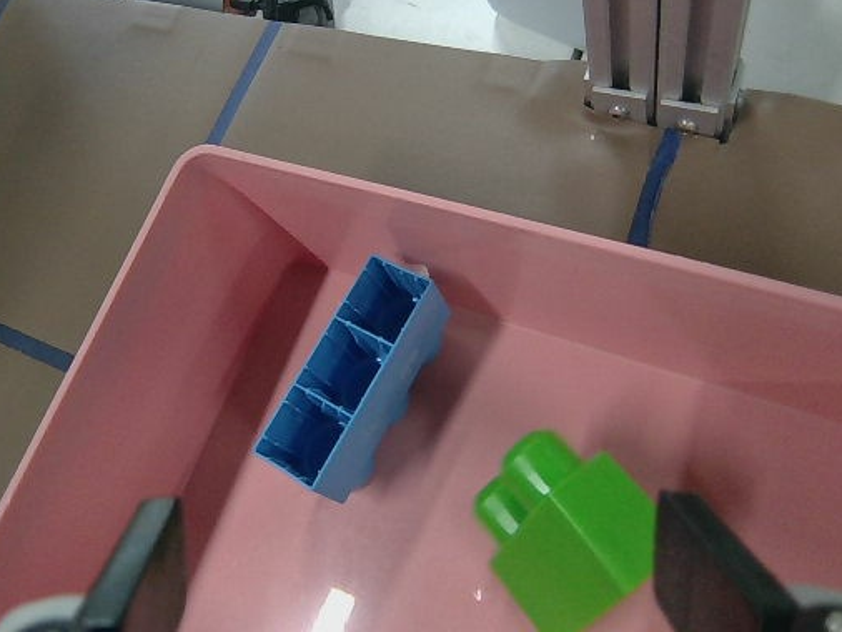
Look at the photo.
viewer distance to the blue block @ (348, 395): 13.2 inches.
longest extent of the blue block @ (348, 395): 3.8 inches.
